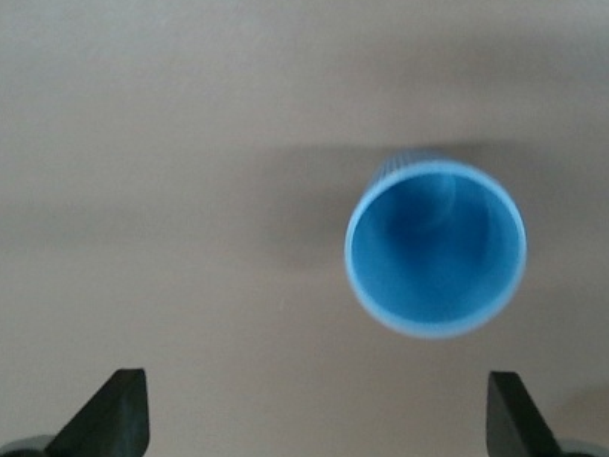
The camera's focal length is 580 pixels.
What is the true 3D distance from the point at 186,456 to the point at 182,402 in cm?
4.4 cm
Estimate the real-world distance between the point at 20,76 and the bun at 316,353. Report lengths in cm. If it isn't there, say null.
null
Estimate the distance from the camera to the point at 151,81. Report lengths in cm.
34.6 cm
